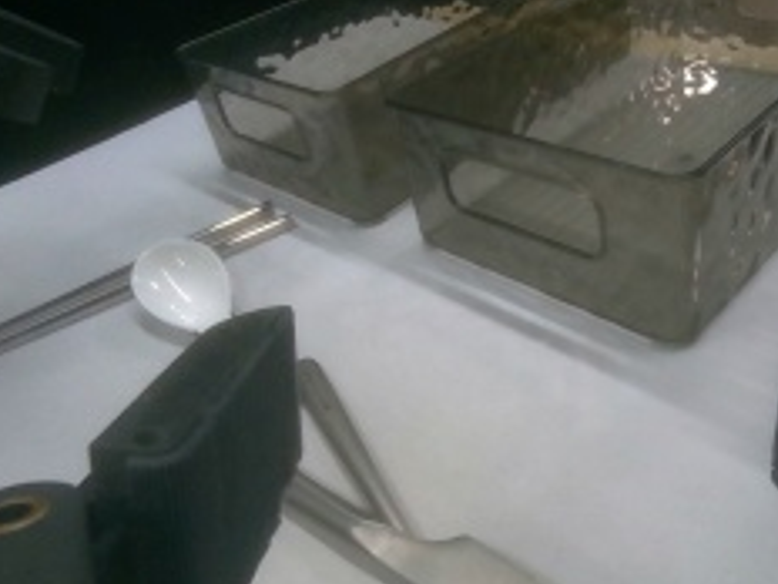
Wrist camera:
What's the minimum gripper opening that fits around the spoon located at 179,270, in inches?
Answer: 1.8
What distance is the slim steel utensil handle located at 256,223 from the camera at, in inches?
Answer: 16.1
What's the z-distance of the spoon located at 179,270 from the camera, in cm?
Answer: 35.5
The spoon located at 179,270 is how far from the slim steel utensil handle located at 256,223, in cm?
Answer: 6.5
